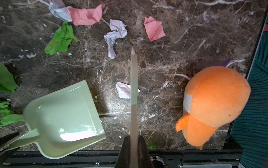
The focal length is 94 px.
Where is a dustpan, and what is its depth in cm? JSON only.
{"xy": [61, 116], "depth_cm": 21.5}
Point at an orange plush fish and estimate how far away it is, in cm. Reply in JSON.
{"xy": [215, 102], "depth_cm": 16.8}
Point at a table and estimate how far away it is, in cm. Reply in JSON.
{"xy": [159, 69], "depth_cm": 24.1}
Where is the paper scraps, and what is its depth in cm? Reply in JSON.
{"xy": [116, 33], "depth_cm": 20.0}
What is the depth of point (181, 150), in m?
0.303
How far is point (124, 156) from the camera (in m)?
0.065
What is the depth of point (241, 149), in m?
0.319
